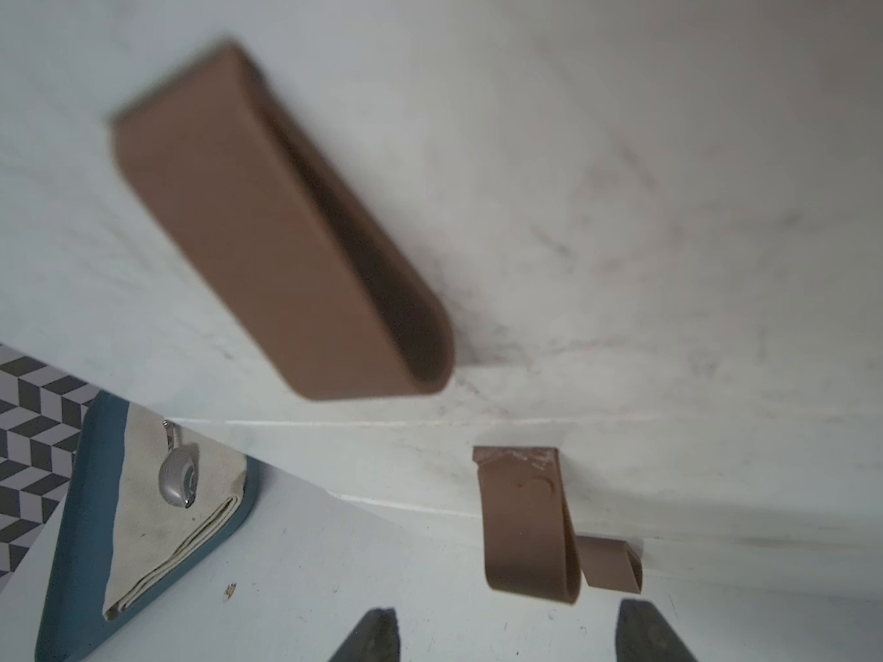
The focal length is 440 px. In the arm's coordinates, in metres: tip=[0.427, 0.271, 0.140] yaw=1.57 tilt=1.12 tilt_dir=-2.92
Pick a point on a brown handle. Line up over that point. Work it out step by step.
Brown handle: pixel (229, 176)
Where the gripper would land: (603, 658)
Error right in the picture ≈ 0.011 m (measured in the arm's xy plane; from this camera angle, the point appears left of the landing spot)
Error up in the picture ≈ 0.027 m
Picture right, in the arm's axes = (cos(yaw), sin(yaw)) = (cos(1.57), sin(1.57)) = (0.001, 1.000)
Picture up, in the arm's axes = (-sin(yaw), cos(yaw)) = (-1.000, 0.001)
Move = error right × picture right + error up × picture up = 0.011 × (0.001, 1.000) + 0.027 × (-1.000, 0.001) = (-0.027, 0.011) m
Goal = tip + move = (0.427, 0.271) + (-0.027, 0.011) = (0.400, 0.282) m
Distance to move = √((-0.027)² + 0.011²) = 0.029 m
Already lined up (within 0.02 m)? 0.029 ≥ 0.02, so no
